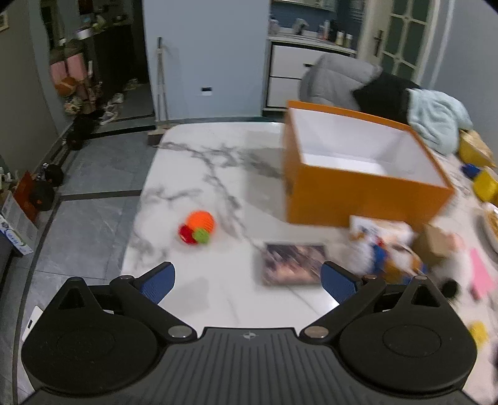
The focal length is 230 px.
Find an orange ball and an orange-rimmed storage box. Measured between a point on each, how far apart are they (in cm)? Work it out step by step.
Orange ball: at (203, 220), depth ≈ 30.8 cm
Orange-rimmed storage box: at (348, 162), depth ≈ 45.3 cm
Difference in the image plane ≈ 29.6 cm
Depth difference = 45.3 - 30.8 = 14.5 cm
Straight-line distance = √(difference in the image plane² + depth difference²) = √(29.6² + 14.5²) = 33.0 cm
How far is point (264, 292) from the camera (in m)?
0.270
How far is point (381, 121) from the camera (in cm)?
40.6
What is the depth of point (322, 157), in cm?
45.7
